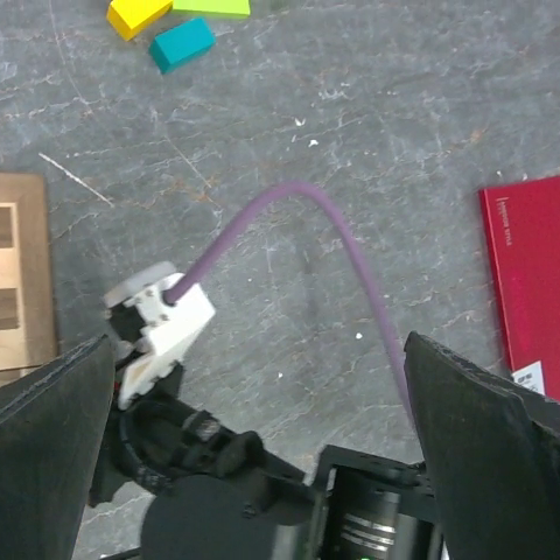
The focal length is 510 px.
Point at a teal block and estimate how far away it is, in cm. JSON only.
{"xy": [187, 40], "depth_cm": 42.9}
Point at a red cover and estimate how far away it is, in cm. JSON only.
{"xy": [540, 212], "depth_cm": 64.9}
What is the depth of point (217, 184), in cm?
46.5
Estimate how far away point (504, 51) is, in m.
0.636
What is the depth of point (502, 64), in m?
0.634
